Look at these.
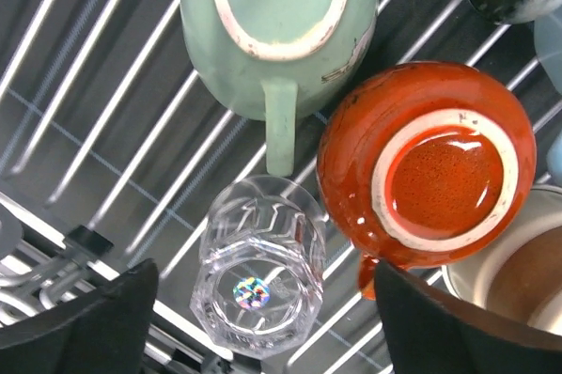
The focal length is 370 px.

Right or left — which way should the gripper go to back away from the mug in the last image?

left

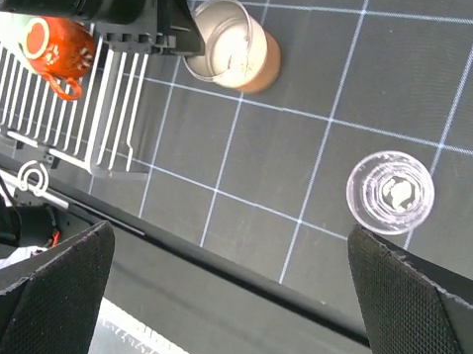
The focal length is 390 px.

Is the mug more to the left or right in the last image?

left

